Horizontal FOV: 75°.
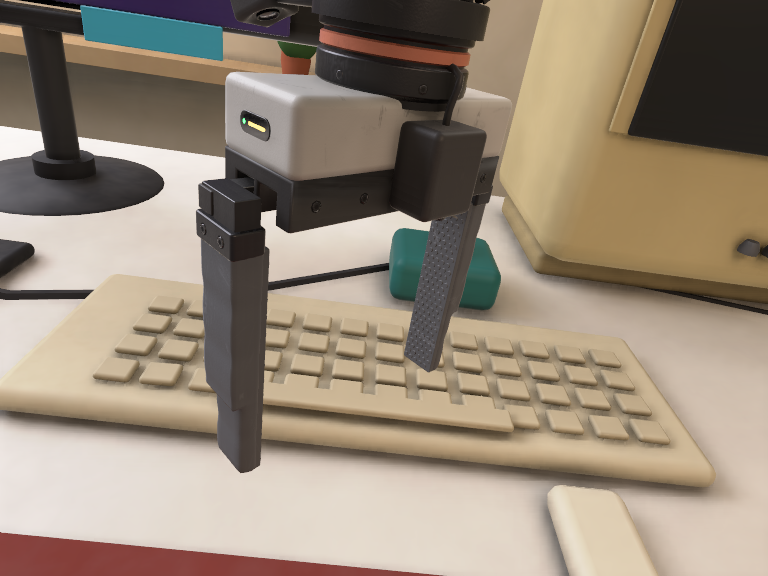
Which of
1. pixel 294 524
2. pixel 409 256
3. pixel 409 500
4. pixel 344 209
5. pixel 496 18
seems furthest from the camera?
pixel 496 18

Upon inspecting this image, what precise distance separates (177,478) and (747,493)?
1.807 feet

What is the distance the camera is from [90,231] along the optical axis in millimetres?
796

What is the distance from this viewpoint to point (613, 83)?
68.1 cm

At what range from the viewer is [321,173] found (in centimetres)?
17.8

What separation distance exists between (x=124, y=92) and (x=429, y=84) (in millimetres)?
2533

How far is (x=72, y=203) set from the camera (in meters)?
0.857

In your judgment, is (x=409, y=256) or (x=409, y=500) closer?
(x=409, y=500)

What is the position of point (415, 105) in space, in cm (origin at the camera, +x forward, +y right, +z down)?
(19.3, 1.2, -7.0)

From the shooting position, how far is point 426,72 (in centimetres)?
18.5

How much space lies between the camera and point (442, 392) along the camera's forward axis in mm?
511

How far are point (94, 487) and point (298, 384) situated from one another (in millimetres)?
186

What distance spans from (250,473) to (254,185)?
33.2 centimetres

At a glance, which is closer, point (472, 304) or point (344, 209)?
point (344, 209)

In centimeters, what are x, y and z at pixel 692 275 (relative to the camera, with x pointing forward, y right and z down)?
(83.1, 51.1, -2.1)

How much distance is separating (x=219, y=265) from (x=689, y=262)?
828 mm

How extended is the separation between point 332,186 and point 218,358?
3.52 inches

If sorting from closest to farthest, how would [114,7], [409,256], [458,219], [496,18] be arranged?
1. [458,219]
2. [409,256]
3. [114,7]
4. [496,18]

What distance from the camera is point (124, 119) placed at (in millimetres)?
2328

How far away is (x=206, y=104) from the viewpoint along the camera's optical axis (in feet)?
7.517

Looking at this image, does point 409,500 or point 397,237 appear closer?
point 409,500

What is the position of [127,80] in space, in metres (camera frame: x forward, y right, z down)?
(2.246, -1.150, -0.930)

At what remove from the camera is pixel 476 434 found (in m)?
0.485
